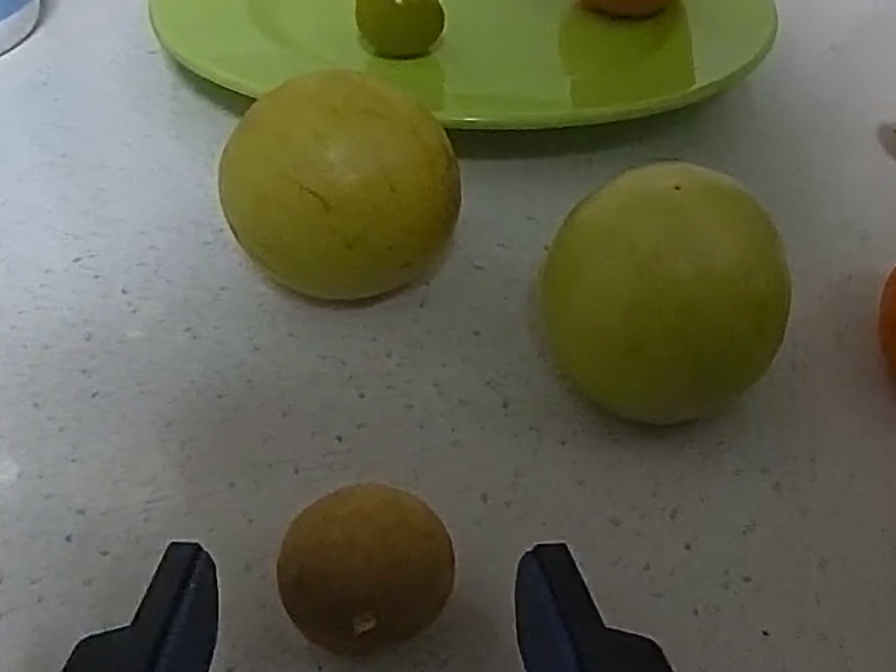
Operator: The small brown fruit at [366, 571] and the green plate at [710, 55]: distance? Measure in cm. A rough figure will do. Return JSON.
Robot: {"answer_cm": 19}
Operator: narrower than 4.4 cm, the small brown fruit? Return JSON.
Robot: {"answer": true}
Operator: Determine whether the small brown fruit or the green plate is closer to the camera. Return JSON.
Robot: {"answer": "small brown fruit"}
